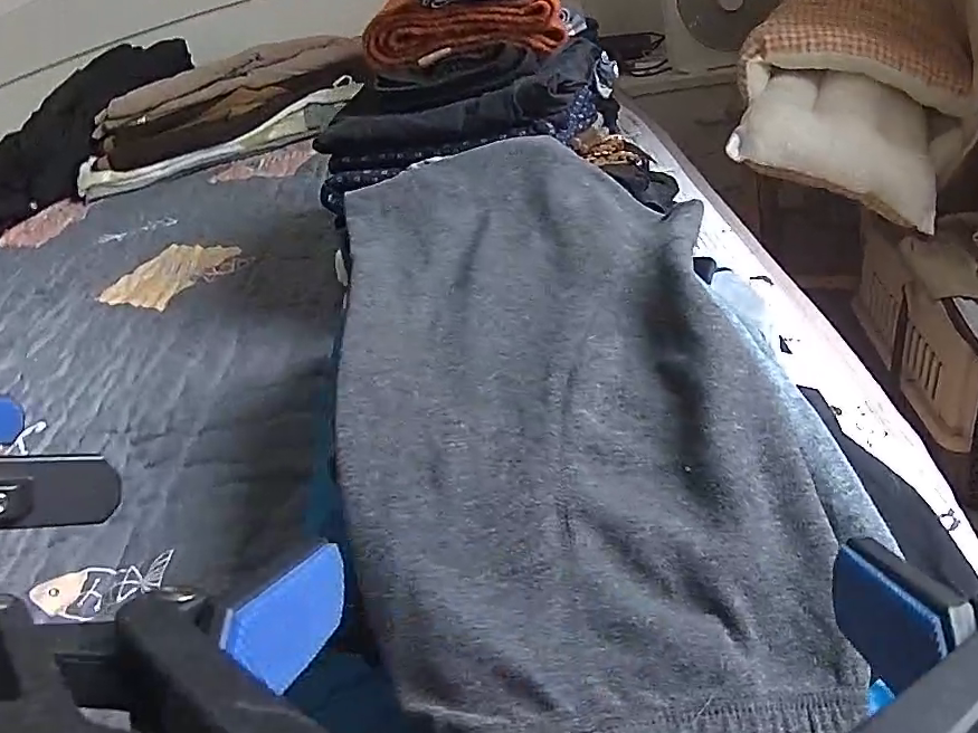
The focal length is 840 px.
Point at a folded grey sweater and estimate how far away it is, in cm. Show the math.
Pixel: (553, 403)
Endpoints: (349, 538), (788, 418)
Size in pixels = √((788 - 349)² + (538 - 418)²) = 455 px
Real size ≈ 20.1 cm
Depth = focal length × real size / size in pixels = 840 × 20.1 / 455 = 37.1 cm
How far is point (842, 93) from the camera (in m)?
1.211
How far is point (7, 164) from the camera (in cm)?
151.8
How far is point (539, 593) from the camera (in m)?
0.314
